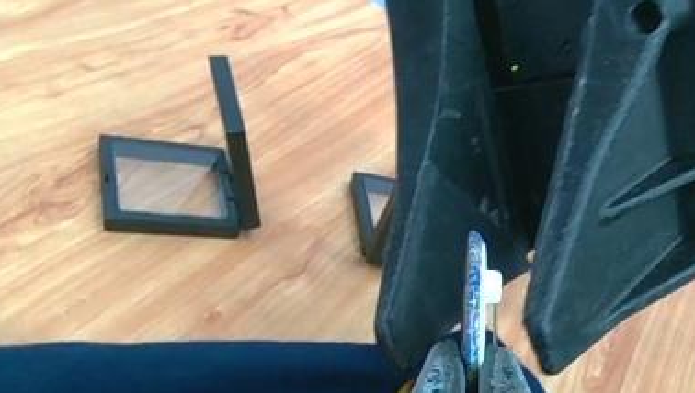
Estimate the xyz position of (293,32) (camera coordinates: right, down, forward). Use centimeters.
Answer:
(-3.9, -12.9, 65.9)

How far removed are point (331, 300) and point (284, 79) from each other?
21.5 cm

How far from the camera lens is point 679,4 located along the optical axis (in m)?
0.177

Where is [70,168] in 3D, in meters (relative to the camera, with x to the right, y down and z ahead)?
(-0.145, -0.014, 0.459)

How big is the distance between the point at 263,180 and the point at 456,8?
12.09 inches

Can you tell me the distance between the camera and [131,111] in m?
0.514

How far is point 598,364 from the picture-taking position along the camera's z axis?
1.514 ft

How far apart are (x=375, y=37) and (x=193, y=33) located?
0.540ft

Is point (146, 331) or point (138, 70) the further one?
point (138, 70)

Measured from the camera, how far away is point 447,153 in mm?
196

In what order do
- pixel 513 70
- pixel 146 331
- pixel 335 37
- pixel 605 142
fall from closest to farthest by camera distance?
pixel 605 142 → pixel 513 70 → pixel 146 331 → pixel 335 37

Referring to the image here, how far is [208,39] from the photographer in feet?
1.989

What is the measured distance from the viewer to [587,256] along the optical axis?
158 mm

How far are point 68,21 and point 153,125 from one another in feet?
0.369

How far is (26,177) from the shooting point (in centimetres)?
44.4

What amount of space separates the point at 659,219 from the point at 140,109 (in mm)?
392

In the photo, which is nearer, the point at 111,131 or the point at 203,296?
the point at 203,296

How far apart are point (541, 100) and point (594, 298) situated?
2.99 inches

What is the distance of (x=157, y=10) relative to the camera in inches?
24.26

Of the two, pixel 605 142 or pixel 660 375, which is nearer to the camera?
pixel 605 142

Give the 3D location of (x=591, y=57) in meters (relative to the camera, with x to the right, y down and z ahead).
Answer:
(0.054, -0.031, 0.174)

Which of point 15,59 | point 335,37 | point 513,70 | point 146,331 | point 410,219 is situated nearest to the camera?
point 410,219

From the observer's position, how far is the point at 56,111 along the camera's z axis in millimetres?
492
